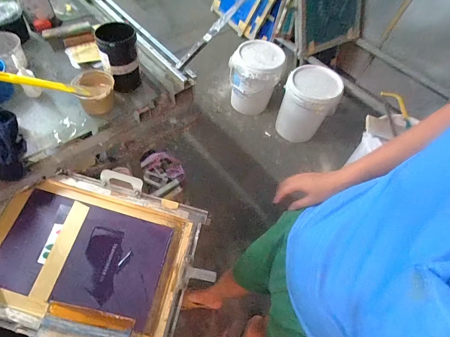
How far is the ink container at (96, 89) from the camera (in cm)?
78.0
